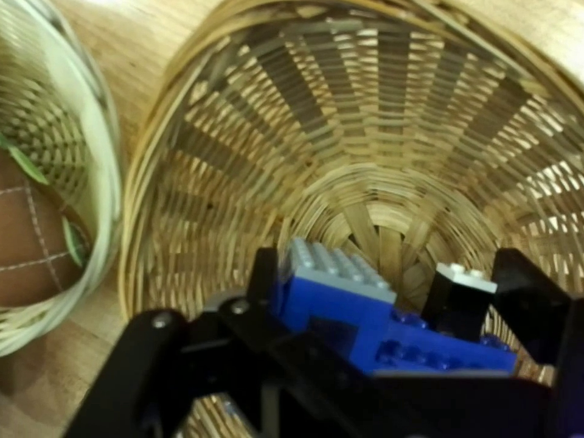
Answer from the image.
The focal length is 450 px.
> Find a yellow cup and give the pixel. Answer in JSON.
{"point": null}
